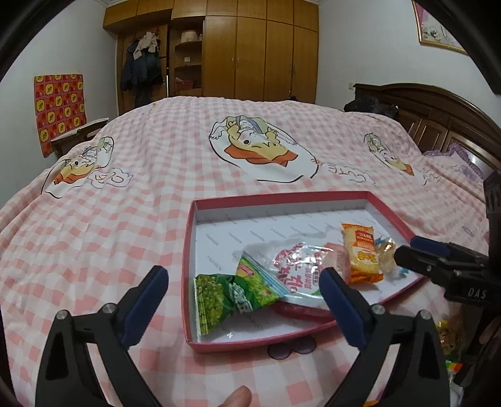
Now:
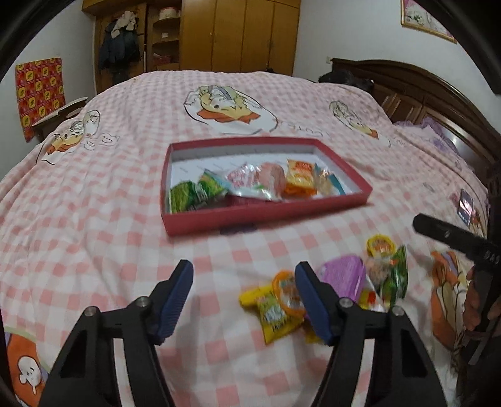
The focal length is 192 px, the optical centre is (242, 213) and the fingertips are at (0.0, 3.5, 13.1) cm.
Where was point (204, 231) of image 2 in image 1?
[246, 351]
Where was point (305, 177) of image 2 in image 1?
[369, 257]
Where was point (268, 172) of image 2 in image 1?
[333, 262]
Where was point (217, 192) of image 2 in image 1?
[267, 302]
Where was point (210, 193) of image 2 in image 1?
[257, 304]
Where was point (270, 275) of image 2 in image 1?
out of view
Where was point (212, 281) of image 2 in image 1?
out of view
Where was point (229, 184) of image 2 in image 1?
[282, 287]
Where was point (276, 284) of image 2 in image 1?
out of view
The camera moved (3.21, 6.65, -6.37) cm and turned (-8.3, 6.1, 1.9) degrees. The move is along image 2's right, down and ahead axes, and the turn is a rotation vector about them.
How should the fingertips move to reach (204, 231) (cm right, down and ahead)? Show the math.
Match in image 1: (246, 351)
Lens distortion: too large to triangulate
Depth by eye ≈ 19.4 cm
Right of the camera = (x - centre x) × depth / focal length = (204 - 242) × 19.4 / 192 = -3.8 cm
Down from the camera = (y - centre y) × depth / focal length = (231 - 213) × 19.4 / 192 = 1.8 cm
Offset = (right, down, depth) - fingertips = (-3.8, 1.8, 19.4) - (0.0, 3.5, 13.1) = (-3.8, -1.7, 6.3) cm
Is that point where the fingertips would close? no
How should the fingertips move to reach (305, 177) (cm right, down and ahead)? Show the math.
Match in image 1: (369, 257)
Lens distortion: too large to triangulate
Depth by eye ≈ 25.0 cm
Right of the camera ≈ 8.7 cm
Down from the camera ≈ -5.0 cm
Offset = (right, down, depth) - fingertips = (8.7, -5.0, 25.0) - (0.0, 3.5, 13.1) = (8.7, -8.5, 11.9) cm
Is that point where the fingertips would close? no
